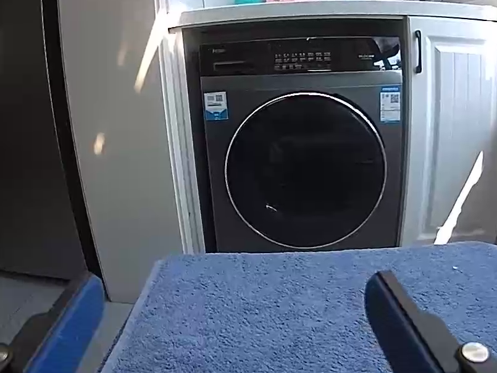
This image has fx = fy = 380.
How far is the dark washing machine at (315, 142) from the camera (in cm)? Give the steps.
Actual size ≈ 59.2 cm
Endpoints: (206, 148), (403, 139)
Apparent size = √((403 − 206)² + (148 − 139)²) = 197 px
Depth = focal length × actual size / apparent size = 380 × 59.2 / 197 = 114.2 cm
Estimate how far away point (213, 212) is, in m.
1.193
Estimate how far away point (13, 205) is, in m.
1.284
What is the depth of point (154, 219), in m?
1.147
